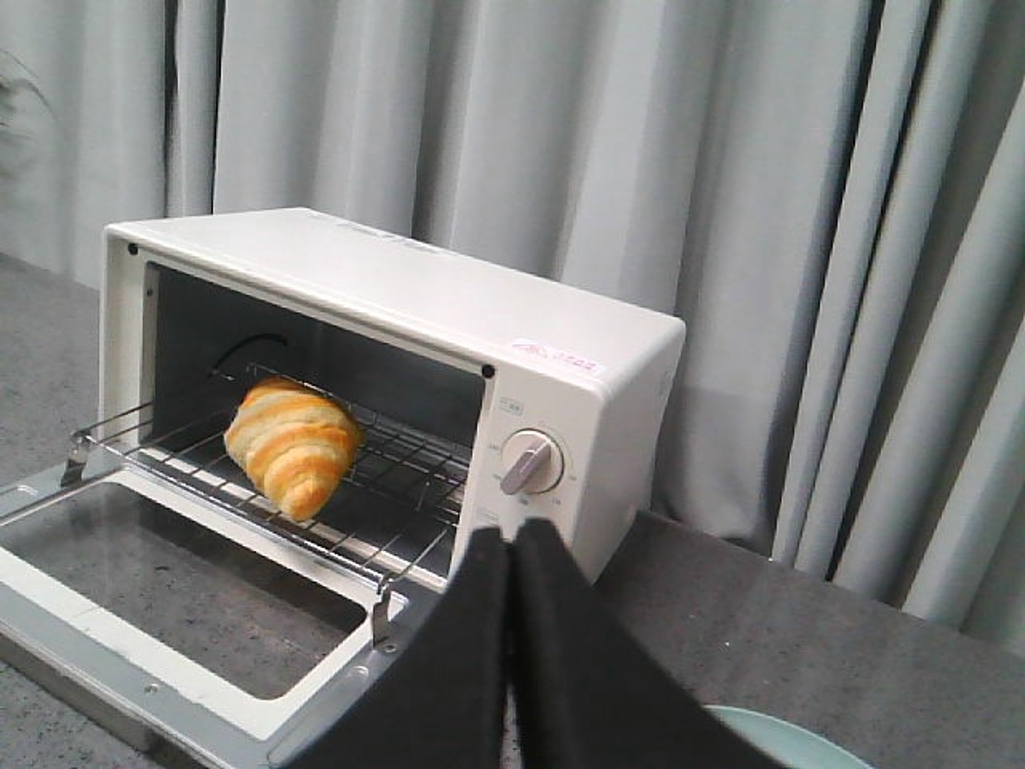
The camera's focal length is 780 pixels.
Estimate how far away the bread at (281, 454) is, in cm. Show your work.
Actual size ~ 7.1 cm
Edge pixels: (259, 489), (321, 396)
Size in pixels = sqrt((321 - 259)**2 + (489 - 396)**2) = 112 px
Distance = focal length * actual size / size in pixels = 780 * 7.1 / 112 = 49.4 cm
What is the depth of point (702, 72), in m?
0.668
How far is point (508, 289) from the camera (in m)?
0.574
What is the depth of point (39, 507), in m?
0.496
